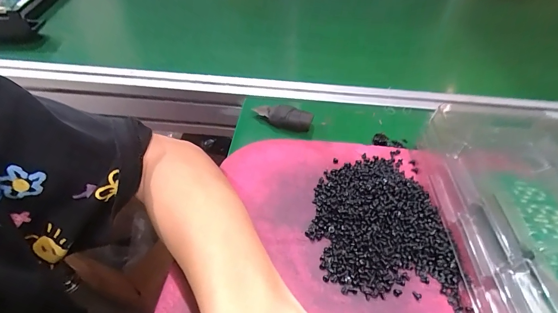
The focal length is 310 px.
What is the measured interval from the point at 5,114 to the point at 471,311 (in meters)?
0.344

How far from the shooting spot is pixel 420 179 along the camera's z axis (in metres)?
0.316

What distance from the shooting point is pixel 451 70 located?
1.040 metres

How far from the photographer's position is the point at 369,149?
0.338 meters

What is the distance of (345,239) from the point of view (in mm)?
257

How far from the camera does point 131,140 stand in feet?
0.848

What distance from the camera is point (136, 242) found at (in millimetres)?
817

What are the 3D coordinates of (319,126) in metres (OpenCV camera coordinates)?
(0.050, -0.037, 0.385)

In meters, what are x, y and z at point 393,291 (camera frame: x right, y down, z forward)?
(0.086, 0.101, 0.236)

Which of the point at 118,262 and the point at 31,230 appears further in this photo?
the point at 118,262

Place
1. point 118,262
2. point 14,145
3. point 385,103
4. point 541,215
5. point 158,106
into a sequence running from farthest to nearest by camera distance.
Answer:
1. point 118,262
2. point 158,106
3. point 385,103
4. point 541,215
5. point 14,145

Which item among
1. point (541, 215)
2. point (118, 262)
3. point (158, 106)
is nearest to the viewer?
point (541, 215)

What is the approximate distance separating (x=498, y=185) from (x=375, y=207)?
105 mm

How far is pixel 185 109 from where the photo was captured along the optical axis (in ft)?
1.531

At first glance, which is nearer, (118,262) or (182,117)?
(182,117)

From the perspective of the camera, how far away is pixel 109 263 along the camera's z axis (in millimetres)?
777

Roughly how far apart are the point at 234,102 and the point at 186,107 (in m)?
0.079

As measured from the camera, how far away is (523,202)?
9.91 inches

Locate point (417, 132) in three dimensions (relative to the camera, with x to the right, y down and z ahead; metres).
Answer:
(0.166, -0.029, 0.378)

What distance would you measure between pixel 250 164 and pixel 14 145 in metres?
0.186

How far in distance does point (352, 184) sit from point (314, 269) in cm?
8.8

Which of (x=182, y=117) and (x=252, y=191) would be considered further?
(x=182, y=117)

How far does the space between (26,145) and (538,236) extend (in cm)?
36.2
